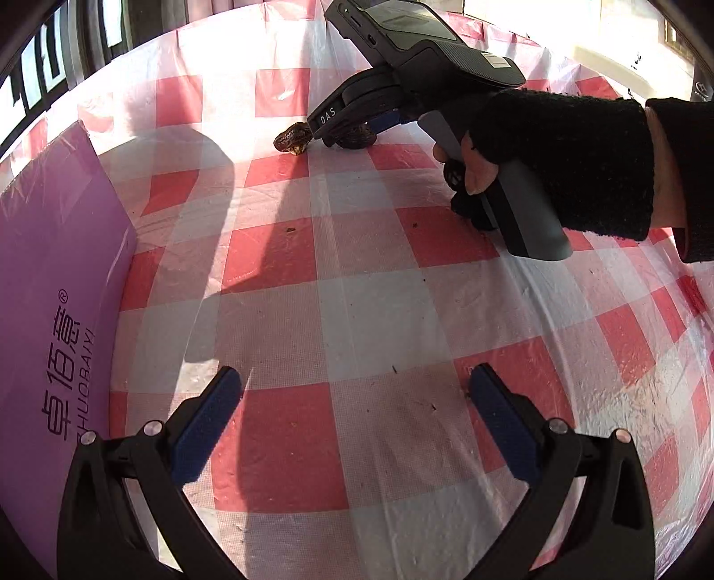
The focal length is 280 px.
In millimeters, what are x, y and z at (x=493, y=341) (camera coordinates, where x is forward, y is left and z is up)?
(122, -68, -24)

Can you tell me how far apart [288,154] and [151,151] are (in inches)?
6.11

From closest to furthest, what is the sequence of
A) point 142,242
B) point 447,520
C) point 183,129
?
point 447,520 < point 142,242 < point 183,129

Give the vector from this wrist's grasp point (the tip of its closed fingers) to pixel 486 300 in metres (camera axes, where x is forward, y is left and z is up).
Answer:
(0.006, -0.071, 0.031)

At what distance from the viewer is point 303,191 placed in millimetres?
196

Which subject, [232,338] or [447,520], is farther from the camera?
[232,338]

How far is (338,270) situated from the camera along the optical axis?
0.15m

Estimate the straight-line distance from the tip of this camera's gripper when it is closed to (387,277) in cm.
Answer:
5.0

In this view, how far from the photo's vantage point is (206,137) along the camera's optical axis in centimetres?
21.9

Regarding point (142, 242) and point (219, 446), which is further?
point (142, 242)

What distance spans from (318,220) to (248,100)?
0.560 ft

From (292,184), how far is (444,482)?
0.711ft

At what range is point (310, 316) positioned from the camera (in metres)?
0.13

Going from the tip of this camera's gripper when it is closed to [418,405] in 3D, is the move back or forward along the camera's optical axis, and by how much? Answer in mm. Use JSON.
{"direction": "back", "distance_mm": 24}

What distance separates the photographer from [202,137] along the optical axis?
0.22 meters

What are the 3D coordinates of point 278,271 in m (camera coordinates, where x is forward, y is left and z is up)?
(0.150, 0.043, 0.012)

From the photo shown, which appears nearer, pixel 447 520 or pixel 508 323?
pixel 447 520

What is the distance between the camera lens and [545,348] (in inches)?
4.66

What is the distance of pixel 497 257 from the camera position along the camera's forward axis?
156mm

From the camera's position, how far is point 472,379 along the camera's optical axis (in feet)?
0.35

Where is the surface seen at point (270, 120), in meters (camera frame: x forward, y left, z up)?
(0.233, 0.088, 0.178)

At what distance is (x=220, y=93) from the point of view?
19.4cm

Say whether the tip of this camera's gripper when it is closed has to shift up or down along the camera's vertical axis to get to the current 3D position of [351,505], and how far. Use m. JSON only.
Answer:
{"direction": "down", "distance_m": 0.046}

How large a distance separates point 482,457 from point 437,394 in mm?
35

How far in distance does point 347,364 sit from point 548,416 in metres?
0.10

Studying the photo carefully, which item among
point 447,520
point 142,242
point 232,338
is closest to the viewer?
point 447,520

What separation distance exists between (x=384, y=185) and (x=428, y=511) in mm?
206
